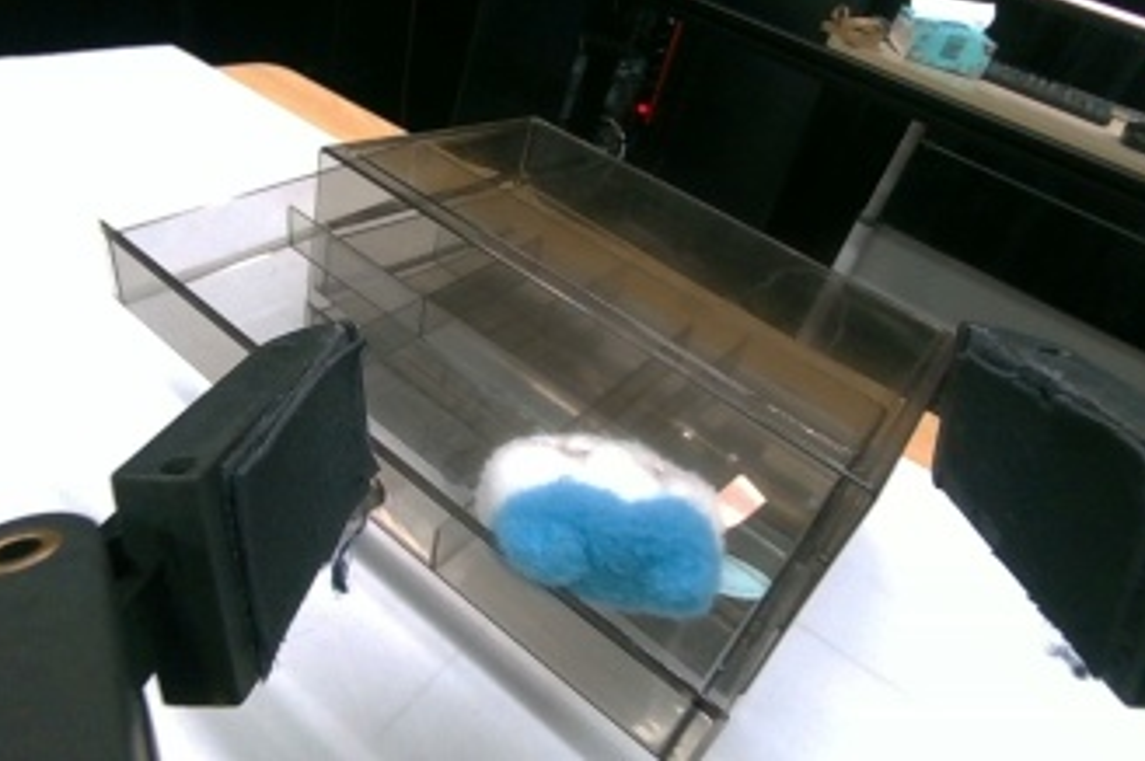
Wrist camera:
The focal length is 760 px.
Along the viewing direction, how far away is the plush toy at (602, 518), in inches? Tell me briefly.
The plush toy at (602, 518) has a depth from the camera of 6.7 inches.

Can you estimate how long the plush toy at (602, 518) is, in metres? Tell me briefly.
The physical length of the plush toy at (602, 518) comes to roughly 0.060 metres.

